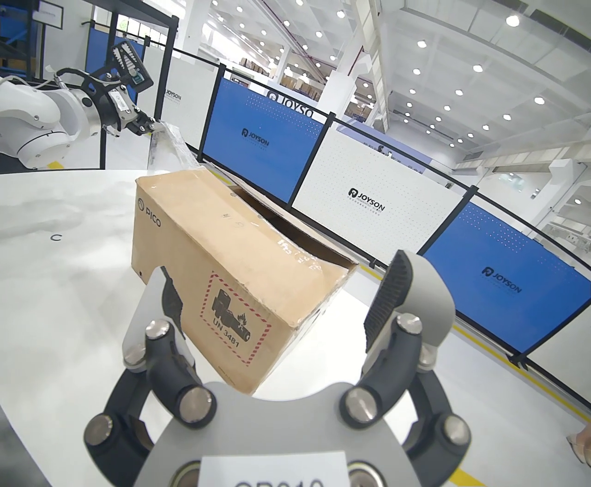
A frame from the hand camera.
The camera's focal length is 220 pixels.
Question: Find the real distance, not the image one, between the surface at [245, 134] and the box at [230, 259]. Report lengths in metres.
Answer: 2.804 metres

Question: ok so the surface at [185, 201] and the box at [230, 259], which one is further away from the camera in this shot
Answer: the surface at [185, 201]

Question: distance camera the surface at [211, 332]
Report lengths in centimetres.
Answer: 30.1 centimetres

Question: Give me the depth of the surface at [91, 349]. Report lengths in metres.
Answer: 0.277 metres

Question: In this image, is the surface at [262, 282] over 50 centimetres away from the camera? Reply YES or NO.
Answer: NO

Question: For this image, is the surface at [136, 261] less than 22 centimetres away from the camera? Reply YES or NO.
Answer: NO

